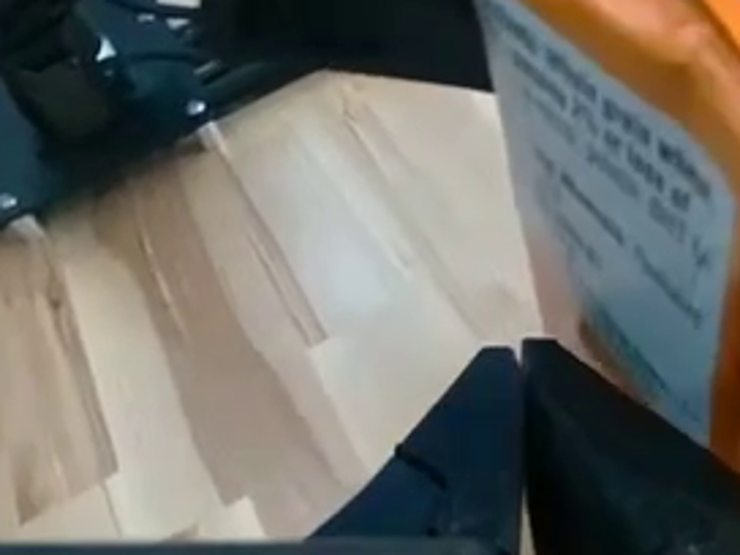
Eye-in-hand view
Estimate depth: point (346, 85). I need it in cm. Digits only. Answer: 49
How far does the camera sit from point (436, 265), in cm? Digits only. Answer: 40
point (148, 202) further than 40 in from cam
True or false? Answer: False.
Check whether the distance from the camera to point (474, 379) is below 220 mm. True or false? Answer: True.
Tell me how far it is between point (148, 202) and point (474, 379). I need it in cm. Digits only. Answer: 41
